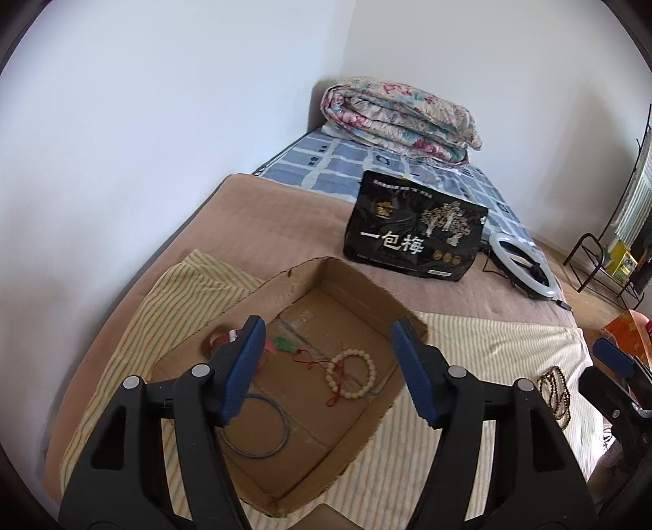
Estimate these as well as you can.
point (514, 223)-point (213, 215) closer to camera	point (213, 215)
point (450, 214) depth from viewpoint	37.2 cm
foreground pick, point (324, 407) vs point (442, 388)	point (442, 388)
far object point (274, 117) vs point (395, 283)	point (274, 117)
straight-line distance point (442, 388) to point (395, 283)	34.4 cm
